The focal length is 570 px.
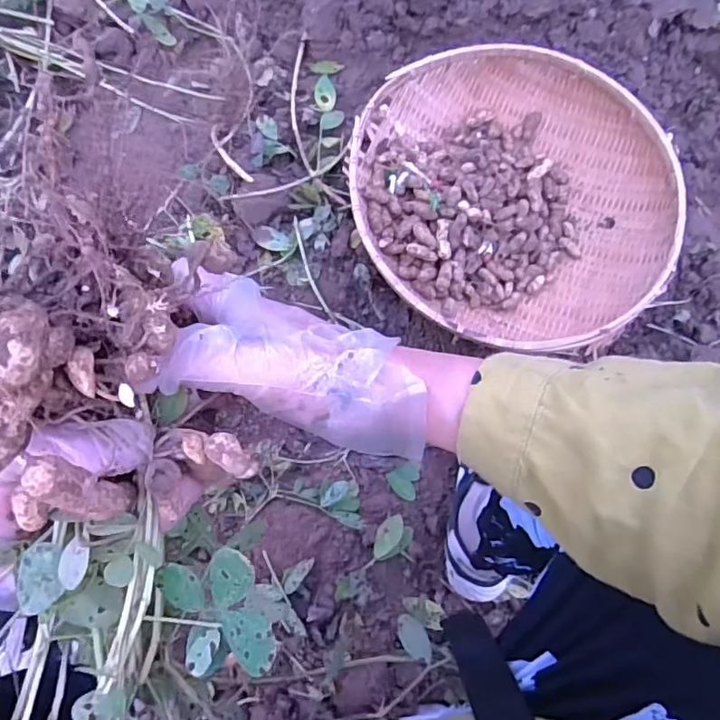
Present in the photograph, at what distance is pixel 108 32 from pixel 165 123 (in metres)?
0.135

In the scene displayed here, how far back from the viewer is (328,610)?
0.627 metres

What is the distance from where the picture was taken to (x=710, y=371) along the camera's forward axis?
241 millimetres

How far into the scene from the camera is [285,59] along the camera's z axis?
812 mm

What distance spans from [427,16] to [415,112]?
0.159 metres

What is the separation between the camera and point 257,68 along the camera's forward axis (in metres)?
0.803

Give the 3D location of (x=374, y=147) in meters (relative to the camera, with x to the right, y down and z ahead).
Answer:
(0.018, -0.270, 0.722)

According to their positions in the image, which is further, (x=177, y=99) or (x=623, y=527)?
(x=177, y=99)

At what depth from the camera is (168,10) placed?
0.744 m

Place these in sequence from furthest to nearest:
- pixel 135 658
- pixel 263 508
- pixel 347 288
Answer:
pixel 347 288
pixel 263 508
pixel 135 658

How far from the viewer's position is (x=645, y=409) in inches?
8.65

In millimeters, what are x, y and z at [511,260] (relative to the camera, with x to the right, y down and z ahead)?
(190, -124, 712)

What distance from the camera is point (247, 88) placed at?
0.759m

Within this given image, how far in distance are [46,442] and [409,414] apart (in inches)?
5.54

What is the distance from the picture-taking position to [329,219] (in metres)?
0.755

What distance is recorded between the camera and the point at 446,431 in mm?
244

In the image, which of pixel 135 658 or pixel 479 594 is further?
pixel 479 594

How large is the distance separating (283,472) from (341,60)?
58.8 centimetres

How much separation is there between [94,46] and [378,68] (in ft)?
1.244

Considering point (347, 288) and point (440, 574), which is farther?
point (347, 288)

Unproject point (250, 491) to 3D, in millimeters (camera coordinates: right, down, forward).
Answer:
(-131, 156, 675)

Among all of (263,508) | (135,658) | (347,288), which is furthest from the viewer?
(347,288)

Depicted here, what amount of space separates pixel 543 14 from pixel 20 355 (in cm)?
86.0
